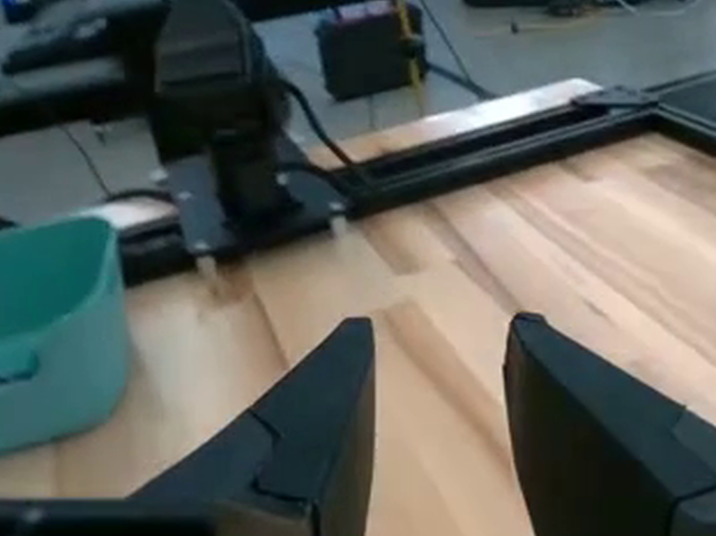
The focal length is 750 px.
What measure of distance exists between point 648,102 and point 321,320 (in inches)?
15.35

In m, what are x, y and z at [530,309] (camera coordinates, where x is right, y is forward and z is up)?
(0.108, 0.467, -0.025)

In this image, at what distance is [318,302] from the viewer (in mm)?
513

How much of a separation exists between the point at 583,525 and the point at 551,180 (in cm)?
56.3

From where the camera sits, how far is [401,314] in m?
0.486

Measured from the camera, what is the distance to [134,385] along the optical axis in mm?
468

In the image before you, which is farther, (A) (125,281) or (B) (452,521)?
(A) (125,281)

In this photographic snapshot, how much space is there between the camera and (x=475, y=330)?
45.8cm

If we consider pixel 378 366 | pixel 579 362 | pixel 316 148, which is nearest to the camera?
pixel 579 362

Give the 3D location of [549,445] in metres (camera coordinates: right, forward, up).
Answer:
(0.022, 0.087, -0.020)

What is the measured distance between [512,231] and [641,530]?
499 mm

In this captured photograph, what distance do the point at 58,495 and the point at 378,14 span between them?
297.1 centimetres

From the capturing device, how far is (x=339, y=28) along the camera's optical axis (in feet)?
10.404

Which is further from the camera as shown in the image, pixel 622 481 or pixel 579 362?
pixel 579 362

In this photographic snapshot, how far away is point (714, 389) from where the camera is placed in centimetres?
38.0

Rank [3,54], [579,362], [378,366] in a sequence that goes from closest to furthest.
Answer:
[579,362]
[378,366]
[3,54]

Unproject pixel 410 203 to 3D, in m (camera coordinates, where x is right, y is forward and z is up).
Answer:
(0.044, 0.620, 0.054)

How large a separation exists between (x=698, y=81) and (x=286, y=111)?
9.281ft

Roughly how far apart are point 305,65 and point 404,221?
3026 millimetres

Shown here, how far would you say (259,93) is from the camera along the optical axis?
0.537 metres

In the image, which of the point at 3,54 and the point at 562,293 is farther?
the point at 3,54

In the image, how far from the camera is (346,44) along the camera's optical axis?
125.66 inches

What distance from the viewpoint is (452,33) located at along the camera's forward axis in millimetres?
4150
